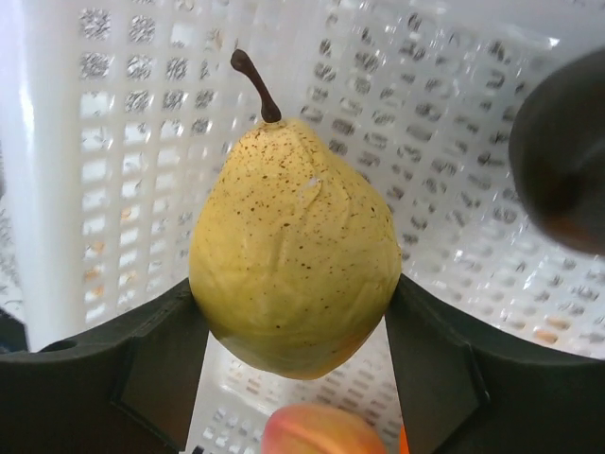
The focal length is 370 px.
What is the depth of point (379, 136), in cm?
16.7
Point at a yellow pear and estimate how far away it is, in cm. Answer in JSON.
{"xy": [295, 257], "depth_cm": 9.8}
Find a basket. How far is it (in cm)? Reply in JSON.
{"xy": [127, 108], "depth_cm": 11.1}
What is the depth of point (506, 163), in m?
0.153
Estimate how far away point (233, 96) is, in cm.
14.7
